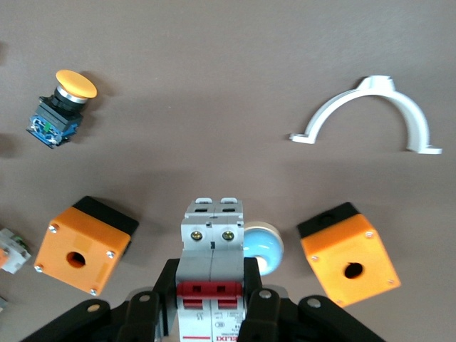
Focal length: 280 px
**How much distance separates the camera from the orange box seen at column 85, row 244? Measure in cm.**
about 28.8 centimeters

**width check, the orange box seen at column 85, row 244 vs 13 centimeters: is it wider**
no

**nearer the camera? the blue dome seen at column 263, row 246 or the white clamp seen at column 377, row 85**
the white clamp

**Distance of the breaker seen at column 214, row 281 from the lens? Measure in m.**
about 0.135 meters

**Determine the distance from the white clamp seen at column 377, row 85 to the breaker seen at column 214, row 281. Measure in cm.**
about 24.6 centimeters

